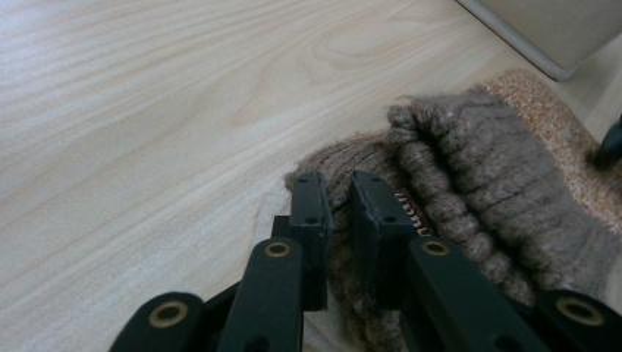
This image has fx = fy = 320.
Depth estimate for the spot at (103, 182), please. roughly 5 inches
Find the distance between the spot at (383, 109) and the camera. roughly 8 inches
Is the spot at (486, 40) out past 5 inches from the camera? yes
